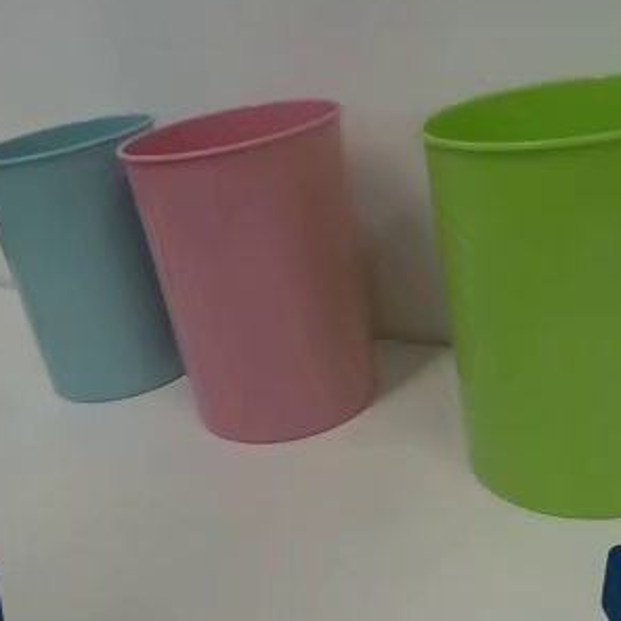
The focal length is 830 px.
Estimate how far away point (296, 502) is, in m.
0.543
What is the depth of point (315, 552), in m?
0.494
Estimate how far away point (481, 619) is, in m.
0.421
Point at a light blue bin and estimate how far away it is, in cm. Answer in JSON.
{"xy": [70, 229], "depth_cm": 65.2}
